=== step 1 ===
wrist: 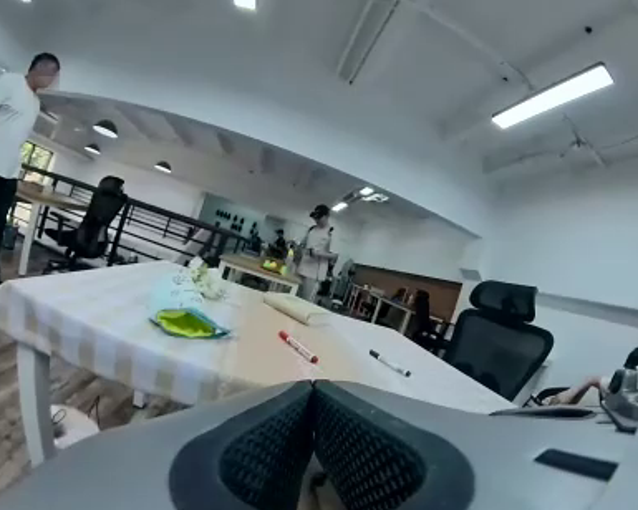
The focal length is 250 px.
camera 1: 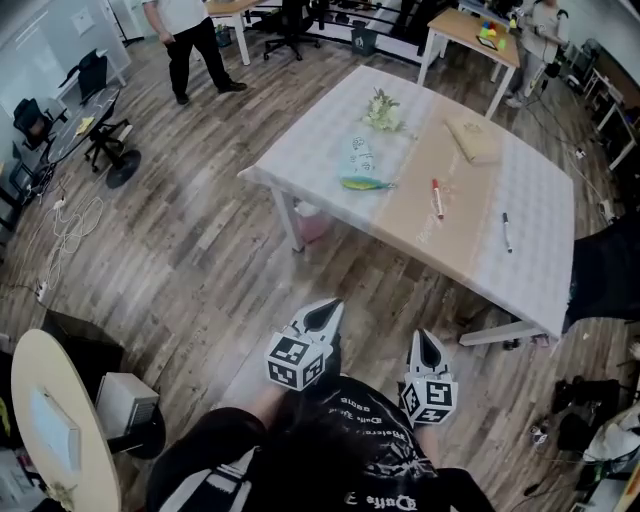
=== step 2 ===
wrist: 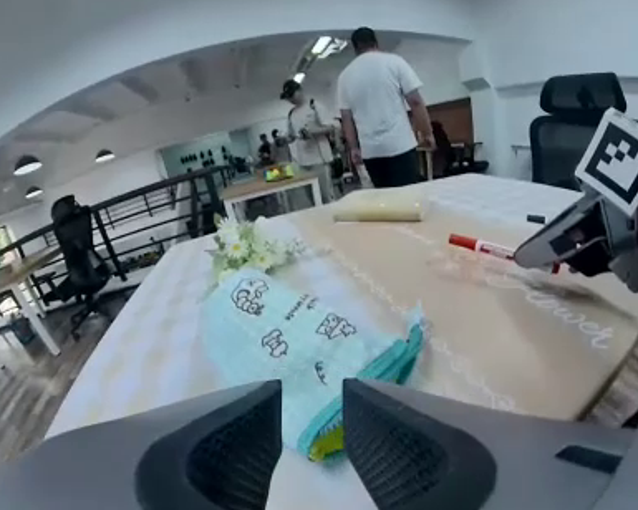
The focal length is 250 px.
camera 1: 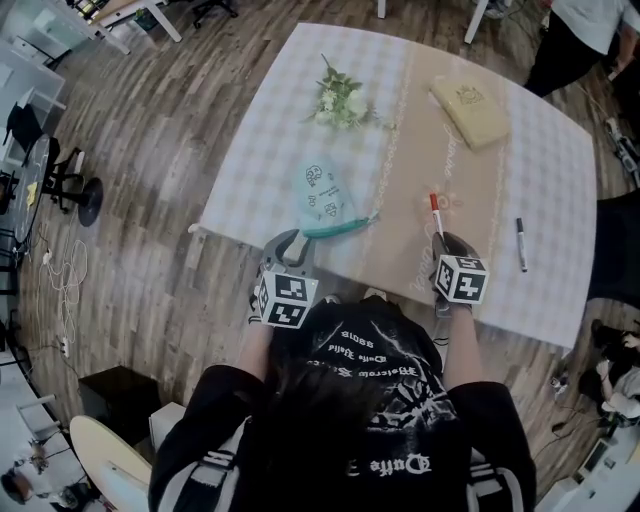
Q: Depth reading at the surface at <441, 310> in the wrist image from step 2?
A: 0.27 m or so.
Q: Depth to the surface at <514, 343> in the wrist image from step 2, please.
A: It's about 0.20 m away.
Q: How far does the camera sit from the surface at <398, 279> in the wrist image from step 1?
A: It's roughly 5.39 m from the lens.
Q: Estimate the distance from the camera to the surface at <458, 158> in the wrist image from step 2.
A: Roughly 3.35 m.
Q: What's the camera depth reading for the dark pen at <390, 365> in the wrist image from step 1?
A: Approximately 0.67 m.
